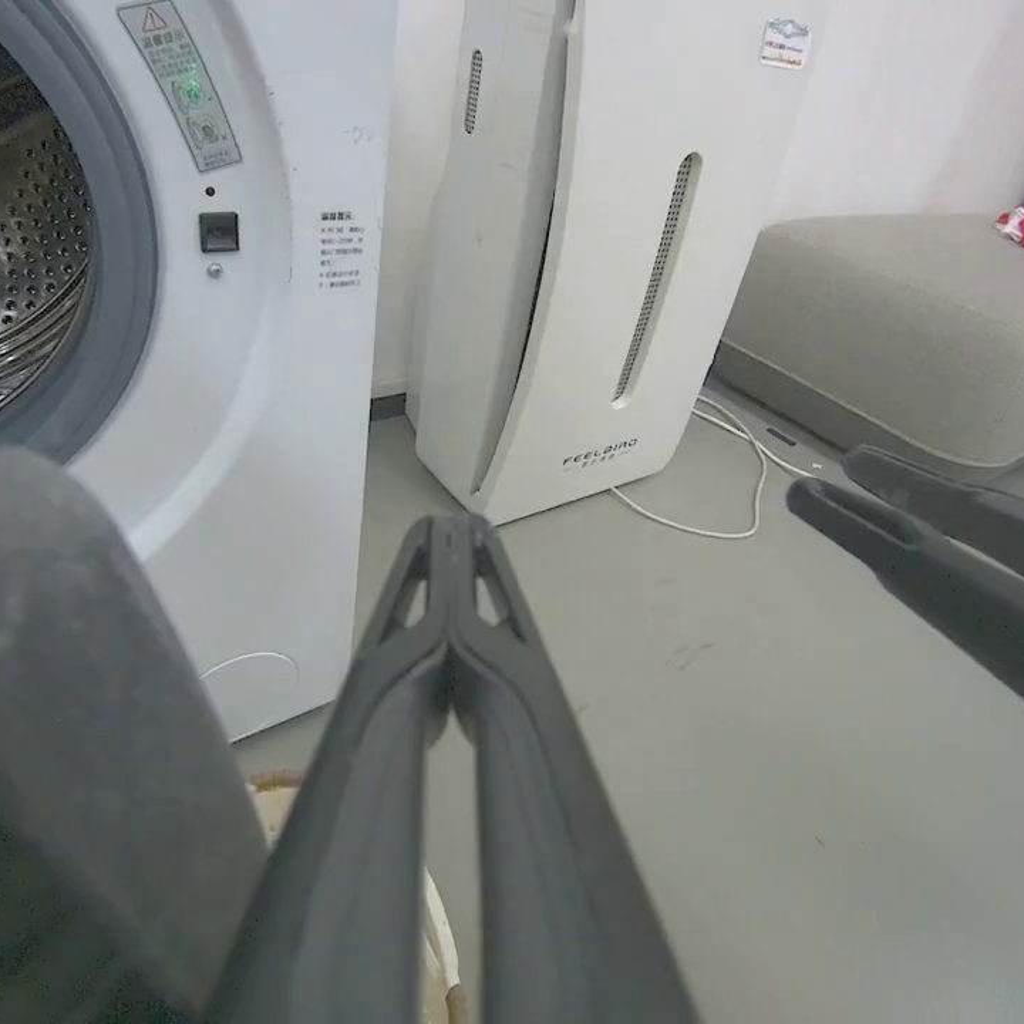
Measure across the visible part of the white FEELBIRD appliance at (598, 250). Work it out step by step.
Actual size ≈ 40.6 cm
Opposite edges: (431, 224), (742, 274)
Size in pixels = √((742 − 431)² + (274 − 224)²) = 315 px
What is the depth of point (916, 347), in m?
0.99
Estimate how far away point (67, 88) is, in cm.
32.1
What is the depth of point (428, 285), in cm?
103.1
